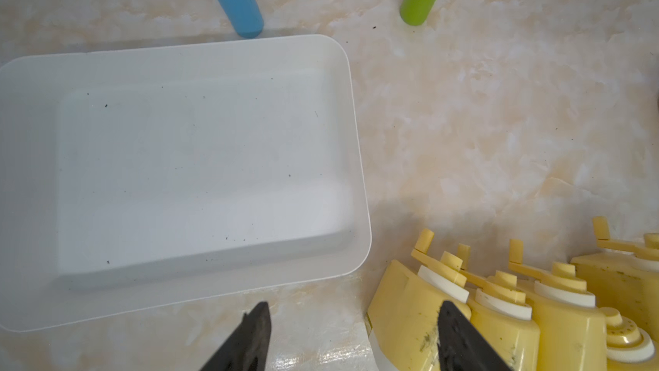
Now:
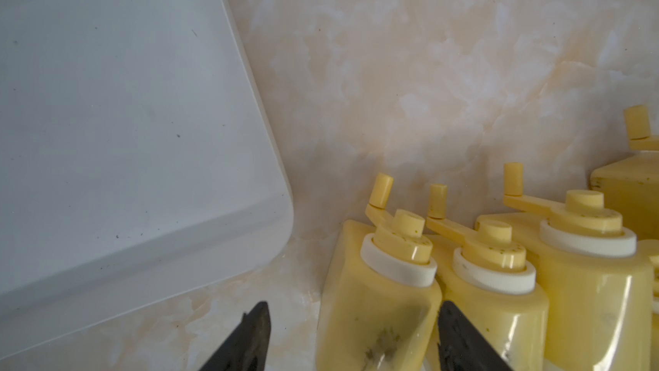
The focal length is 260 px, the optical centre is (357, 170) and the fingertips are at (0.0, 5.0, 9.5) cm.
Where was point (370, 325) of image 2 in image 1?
[429, 318]
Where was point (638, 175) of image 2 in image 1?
[601, 264]
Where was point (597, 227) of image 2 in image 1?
[570, 285]
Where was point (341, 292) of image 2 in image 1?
[406, 297]
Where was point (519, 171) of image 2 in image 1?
[520, 246]
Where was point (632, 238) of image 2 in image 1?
[592, 296]
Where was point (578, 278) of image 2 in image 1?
[559, 317]
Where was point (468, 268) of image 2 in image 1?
[488, 298]
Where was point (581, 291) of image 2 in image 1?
[560, 325]
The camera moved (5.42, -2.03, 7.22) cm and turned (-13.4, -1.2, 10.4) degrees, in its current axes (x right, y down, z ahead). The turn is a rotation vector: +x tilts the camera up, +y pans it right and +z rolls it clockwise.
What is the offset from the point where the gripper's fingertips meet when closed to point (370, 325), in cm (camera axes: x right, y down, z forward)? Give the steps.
Same point in image 1: (429, 318)
Lens distortion: small
Without the rotation = (429, 318) rotated by (13.4, 1.2, -10.4) degrees = (446, 233)
Parallax in y = 233 − 325 = -92 px
Pixels from centre = 233 − 170 = 63 px
Depth = (focal length × move down − pixels from centre × move ahead) ÷ parallax = (260 × (-2.03) − 63 × 7.22) ÷ (-92) = (-527.8 − 454.86) ÷ (-92) = -982.66 ÷ (-92) = 10.7 cm
Right of the camera ≈ 0.5 cm
Down from the camera ≈ 6.0 cm
Offset = (right, down, depth) − fingertips = (0.5, 6.0, 10.7) − (0.0, 5.0, 9.5) = (0.5, 1.0, 1.2) cm
Between the fingers? maybe
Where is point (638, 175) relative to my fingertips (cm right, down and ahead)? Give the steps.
Same point in image 1: (601, 264)
Lens distortion: small
Without the rotation = (601, 264) rotated by (13.4, 1.2, -10.4) degrees = (610, 157)
Parallax in x = 610 − 638 = -28 px
Pixels from centre = 610 − 357 = 253 px
Depth = (focal length × move right − pixels from centre × move ahead) ÷ parallax = (260 × 5.42 − 253 × 7.22) ÷ (-28) = (1409.2 − 1826.66) ÷ (-28) = -417.46 ÷ (-28) = 14.9 cm
Right of the camera = (x − centre x) × depth ÷ focal length = (638 − 357) × 14.9 ÷ 260 = 16.1 cm
Down from the camera = (y − centre y) × depth ÷ focal length = (175 − 170) × 14.9 ÷ 260 = 0.3 cm
Offset = (right, down, depth) − fingertips = (16.1, 0.3, 14.9) − (0.0, 5.0, 9.5) = (16.1, -4.7, 5.4) cm
Between the fingers? no
